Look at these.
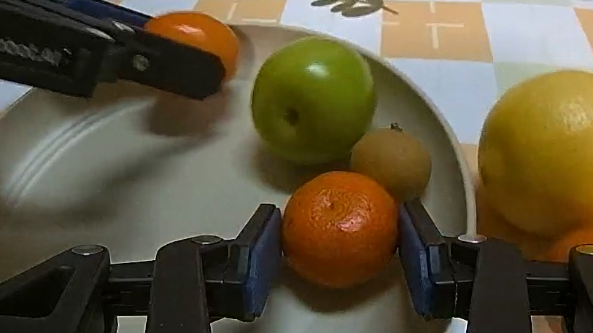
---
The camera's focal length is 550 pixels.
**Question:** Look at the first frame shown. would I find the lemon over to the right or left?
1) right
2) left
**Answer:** 1

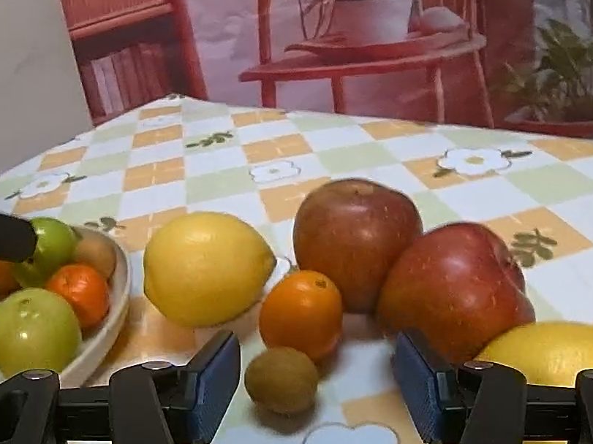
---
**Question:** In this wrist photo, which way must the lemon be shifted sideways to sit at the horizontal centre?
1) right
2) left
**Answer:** 1

